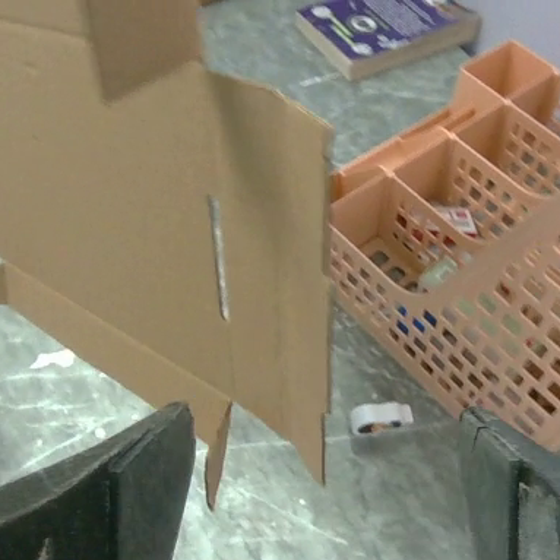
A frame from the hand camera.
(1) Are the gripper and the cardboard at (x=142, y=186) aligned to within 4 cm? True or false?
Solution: false
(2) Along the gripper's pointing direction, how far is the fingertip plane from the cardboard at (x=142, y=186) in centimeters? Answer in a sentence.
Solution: The remaining forward travel before the fingers are even with the cardboard at (x=142, y=186) is 9.7 cm.
